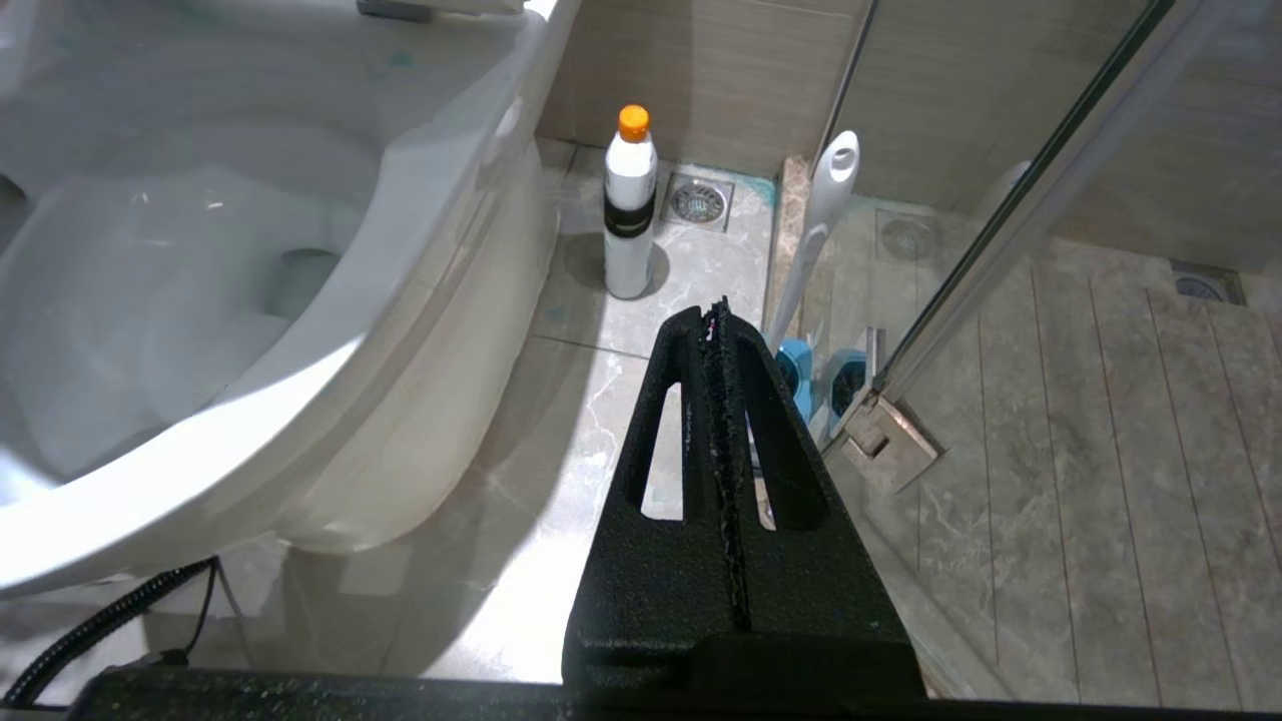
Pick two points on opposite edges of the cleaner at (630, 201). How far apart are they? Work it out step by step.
Real size ≈ 5.7 cm
Endpoints: (604, 200), (654, 202)
Size in the image = √((654 - 604)² + (202 - 200)²) = 50 px
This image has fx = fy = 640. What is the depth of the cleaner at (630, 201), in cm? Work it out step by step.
Depth = focal length · real size / size in the image = 640 · 5.7 / 50 = 73.0 cm
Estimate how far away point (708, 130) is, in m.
0.915
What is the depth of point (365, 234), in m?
0.411
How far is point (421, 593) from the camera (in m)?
0.687
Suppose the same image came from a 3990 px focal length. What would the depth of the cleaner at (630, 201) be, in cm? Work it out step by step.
Depth = focal length · real size / size in the image = 3990 · 5.7 / 50 = 454.9 cm
